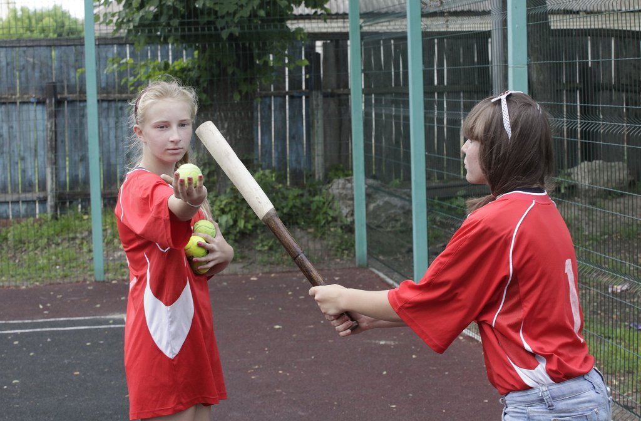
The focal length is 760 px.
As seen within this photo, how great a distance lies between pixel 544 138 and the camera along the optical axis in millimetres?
2270

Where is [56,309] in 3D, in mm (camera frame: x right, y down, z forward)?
(-2589, 971, 7395)

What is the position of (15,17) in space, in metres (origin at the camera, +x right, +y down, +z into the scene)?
(-3.56, -2.26, 8.84)

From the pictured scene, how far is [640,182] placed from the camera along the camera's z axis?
15.1ft

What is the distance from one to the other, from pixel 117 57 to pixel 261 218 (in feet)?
23.2

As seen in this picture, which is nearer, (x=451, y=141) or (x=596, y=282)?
(x=596, y=282)

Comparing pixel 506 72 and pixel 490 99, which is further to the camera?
pixel 506 72

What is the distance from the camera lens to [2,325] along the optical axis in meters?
6.83

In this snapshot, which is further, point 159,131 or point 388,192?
point 388,192

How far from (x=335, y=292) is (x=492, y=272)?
1.88 ft

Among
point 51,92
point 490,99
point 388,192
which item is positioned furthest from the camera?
point 51,92

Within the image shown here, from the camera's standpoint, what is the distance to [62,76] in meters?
10.4

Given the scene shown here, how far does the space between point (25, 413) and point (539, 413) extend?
3.66 metres

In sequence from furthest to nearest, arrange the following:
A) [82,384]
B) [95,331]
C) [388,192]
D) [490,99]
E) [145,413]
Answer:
1. [388,192]
2. [95,331]
3. [82,384]
4. [145,413]
5. [490,99]

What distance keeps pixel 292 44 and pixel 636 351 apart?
5573 mm

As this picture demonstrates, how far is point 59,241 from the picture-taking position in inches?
380

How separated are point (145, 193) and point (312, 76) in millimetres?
7340

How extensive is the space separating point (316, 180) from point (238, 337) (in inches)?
139

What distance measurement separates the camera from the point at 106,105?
10.0 meters

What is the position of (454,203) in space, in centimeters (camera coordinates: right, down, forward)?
(109, -5, 616)

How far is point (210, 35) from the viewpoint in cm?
882

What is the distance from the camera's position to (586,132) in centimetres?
441

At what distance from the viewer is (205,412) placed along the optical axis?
2.95m
